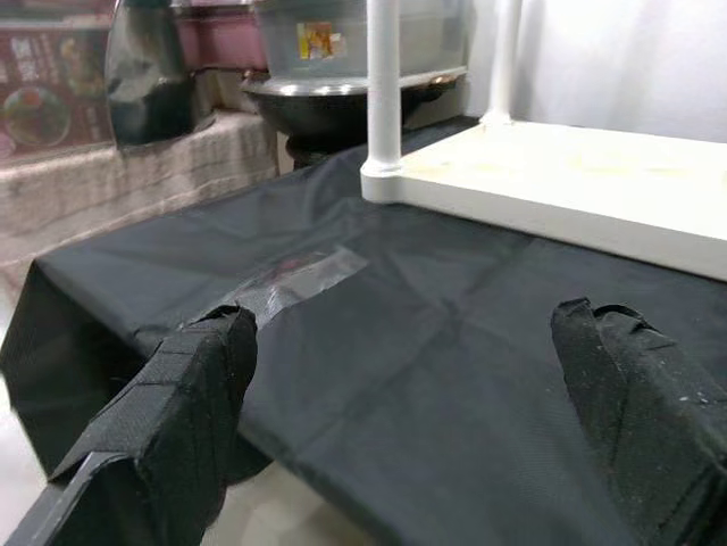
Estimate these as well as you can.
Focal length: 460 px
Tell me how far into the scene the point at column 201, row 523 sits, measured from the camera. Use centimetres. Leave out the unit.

7.4

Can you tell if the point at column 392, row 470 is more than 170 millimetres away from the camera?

yep

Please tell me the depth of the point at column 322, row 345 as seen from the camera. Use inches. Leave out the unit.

12.0

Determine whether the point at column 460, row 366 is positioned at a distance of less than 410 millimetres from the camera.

yep

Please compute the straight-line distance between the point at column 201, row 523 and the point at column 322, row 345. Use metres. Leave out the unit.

0.230

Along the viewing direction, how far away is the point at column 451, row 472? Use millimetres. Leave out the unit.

220

